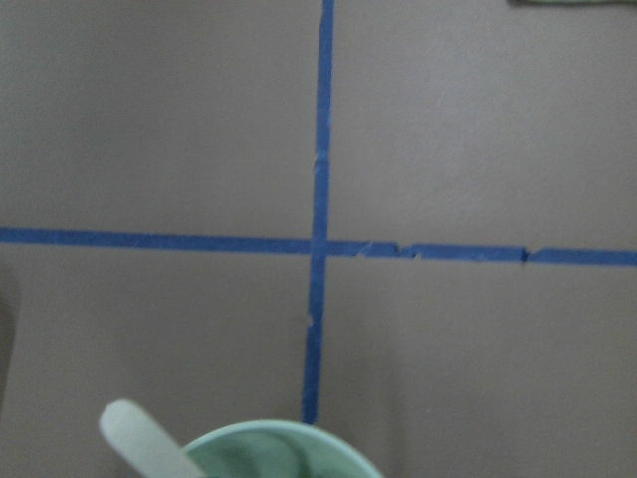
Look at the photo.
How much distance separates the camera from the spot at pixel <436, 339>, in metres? The spot at pixel <436, 339> sits about 0.270 m away.
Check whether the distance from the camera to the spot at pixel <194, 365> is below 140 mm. Nope.
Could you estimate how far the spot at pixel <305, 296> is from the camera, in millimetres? The camera is 277 mm from the spot at pixel <305, 296>.
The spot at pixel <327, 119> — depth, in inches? Depth: 12.1 in.
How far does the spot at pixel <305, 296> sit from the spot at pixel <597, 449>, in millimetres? Straight line: 184 mm.
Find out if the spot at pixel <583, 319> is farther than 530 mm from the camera Nope.
